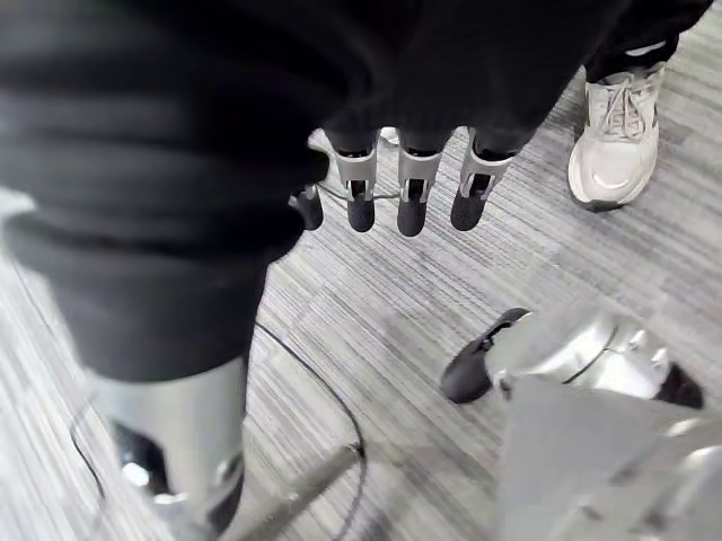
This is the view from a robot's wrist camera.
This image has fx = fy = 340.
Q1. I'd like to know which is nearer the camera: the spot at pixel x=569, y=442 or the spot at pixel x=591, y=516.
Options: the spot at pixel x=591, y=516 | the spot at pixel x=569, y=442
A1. the spot at pixel x=591, y=516

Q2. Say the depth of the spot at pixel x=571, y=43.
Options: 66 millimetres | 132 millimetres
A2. 66 millimetres

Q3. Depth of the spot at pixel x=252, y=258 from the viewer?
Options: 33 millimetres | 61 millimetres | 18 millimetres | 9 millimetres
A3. 61 millimetres

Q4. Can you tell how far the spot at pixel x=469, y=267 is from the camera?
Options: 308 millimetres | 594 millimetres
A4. 594 millimetres

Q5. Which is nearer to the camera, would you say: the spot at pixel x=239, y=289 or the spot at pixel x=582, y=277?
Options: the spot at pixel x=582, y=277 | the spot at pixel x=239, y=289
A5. the spot at pixel x=239, y=289

